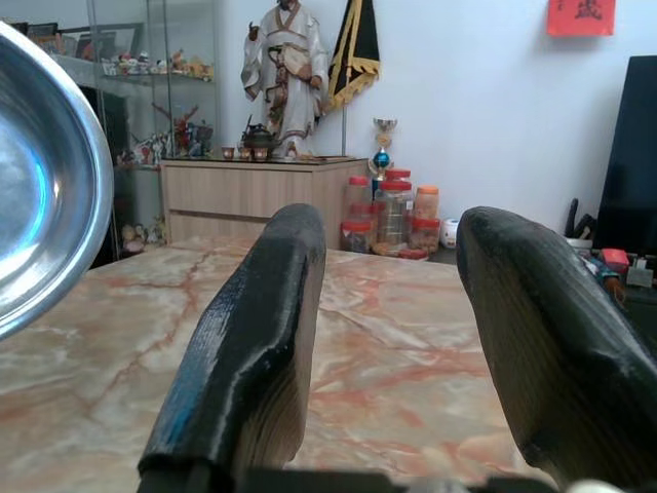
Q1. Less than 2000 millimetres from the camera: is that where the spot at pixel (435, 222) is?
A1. Yes.

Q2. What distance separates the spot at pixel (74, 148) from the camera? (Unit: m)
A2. 0.219 metres.

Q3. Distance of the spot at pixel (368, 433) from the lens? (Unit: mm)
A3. 336 millimetres.

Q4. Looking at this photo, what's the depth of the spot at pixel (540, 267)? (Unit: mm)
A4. 65 millimetres.

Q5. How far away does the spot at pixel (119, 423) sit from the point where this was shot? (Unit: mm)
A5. 342 millimetres.

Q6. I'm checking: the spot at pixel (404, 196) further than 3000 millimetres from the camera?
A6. No.

